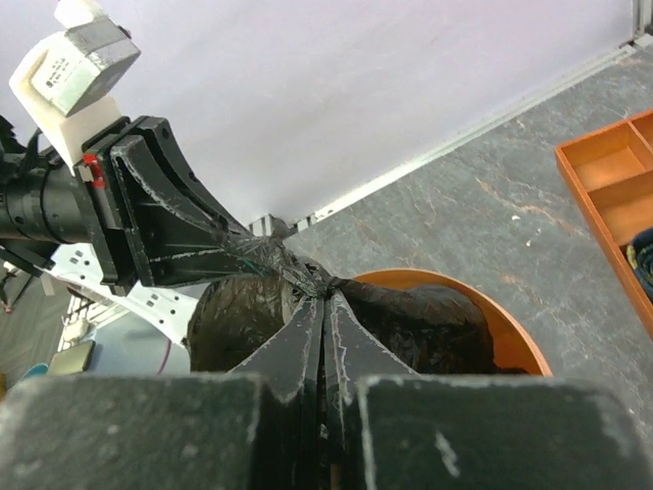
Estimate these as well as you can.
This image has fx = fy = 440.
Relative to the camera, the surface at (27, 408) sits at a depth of 33 mm.
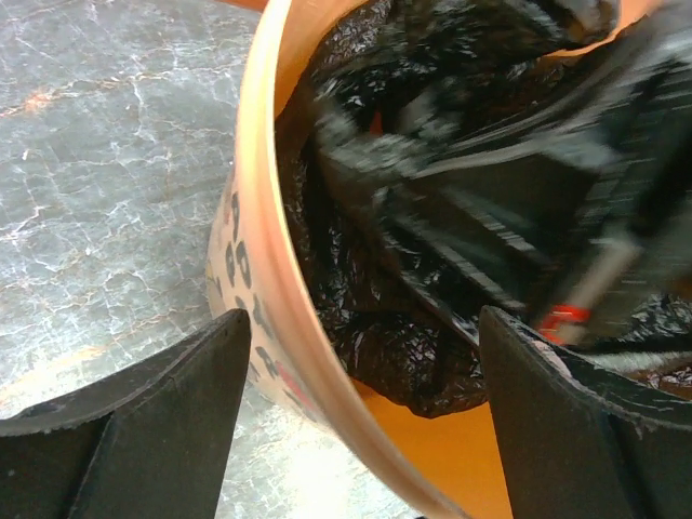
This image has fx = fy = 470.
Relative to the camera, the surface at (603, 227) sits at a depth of 130 mm.
